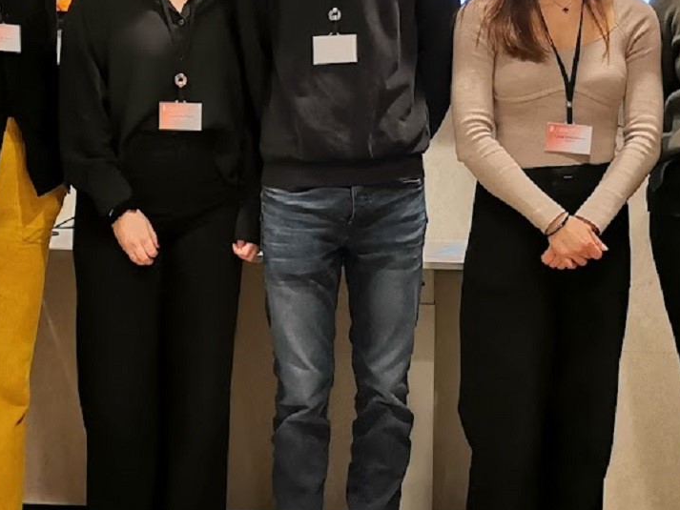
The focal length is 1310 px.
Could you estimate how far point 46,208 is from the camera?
297 cm

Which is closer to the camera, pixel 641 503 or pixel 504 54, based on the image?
pixel 504 54

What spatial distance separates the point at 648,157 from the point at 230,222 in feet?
2.87

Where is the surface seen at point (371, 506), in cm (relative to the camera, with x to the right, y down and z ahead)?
(7, 53, 280)

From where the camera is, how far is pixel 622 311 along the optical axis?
2.61 metres

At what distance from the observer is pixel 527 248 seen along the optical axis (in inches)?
102

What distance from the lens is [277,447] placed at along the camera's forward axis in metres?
2.82

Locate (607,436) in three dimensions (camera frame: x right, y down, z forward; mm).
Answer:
(536, 361, 2628)

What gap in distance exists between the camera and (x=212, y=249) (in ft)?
9.01

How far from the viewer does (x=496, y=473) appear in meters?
2.64

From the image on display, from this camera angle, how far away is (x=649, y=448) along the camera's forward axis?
3.54 metres

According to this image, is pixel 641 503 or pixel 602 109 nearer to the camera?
pixel 602 109

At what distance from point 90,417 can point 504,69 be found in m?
1.13

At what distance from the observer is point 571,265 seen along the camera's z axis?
8.28 feet

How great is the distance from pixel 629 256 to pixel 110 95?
3.77 feet

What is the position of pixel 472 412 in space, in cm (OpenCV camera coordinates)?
(27, 32, 266)

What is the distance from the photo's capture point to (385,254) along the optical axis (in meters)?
2.72

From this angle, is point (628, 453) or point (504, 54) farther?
point (628, 453)

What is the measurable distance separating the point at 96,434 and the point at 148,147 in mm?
616

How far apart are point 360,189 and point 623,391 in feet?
4.02

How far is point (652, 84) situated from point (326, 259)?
0.75 m
